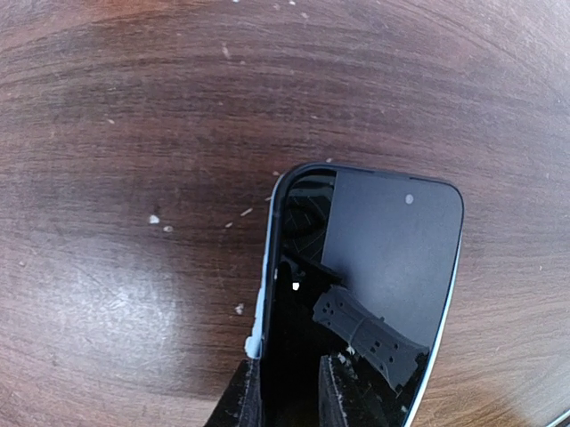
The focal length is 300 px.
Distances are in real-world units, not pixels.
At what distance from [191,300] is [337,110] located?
0.088m

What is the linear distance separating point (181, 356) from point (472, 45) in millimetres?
196

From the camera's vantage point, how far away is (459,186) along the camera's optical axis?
0.393 feet

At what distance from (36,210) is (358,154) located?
0.128 m

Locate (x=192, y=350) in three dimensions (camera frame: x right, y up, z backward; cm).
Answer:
(-3.7, -5.3, -10.4)

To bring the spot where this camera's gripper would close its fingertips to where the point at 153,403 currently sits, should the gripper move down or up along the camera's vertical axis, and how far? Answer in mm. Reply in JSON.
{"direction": "down", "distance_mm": 27}

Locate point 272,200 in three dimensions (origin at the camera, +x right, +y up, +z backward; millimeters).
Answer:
(-6, 4, -105)

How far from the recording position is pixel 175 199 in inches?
3.91

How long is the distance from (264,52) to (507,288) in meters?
0.166

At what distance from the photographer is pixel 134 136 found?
9.5 cm

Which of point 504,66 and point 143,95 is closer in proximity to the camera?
point 143,95

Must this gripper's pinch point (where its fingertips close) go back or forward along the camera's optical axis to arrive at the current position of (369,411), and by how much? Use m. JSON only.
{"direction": "back", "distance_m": 0.032}

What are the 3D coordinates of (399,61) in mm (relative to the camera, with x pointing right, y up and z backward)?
(46, 63, -111)

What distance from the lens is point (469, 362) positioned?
13.1cm

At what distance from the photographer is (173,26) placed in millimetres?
94

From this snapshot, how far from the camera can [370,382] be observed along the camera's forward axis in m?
0.107

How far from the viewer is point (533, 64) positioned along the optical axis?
0.421ft

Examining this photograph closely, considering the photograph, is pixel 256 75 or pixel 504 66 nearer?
pixel 256 75

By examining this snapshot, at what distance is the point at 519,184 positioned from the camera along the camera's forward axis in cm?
12.8

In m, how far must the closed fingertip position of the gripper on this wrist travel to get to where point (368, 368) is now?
0.033

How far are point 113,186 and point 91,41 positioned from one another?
0.198 feet

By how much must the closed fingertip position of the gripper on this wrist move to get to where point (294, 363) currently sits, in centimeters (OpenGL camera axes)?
(0.0, 0.1, -0.6)

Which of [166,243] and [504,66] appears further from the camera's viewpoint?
[504,66]

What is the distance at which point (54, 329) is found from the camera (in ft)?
0.303

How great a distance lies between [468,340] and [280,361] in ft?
0.338
